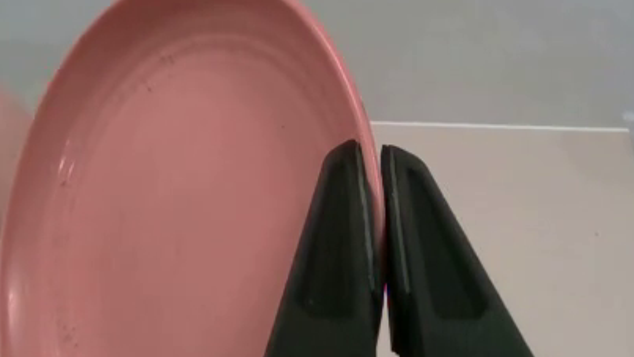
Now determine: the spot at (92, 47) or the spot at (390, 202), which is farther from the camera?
the spot at (92, 47)
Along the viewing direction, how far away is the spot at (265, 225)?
16.0 cm
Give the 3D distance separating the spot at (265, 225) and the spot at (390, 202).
6.2 cm
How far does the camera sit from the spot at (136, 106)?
19.9 cm
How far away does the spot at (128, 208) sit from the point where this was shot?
19.7 cm
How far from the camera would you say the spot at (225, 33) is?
17.4 cm
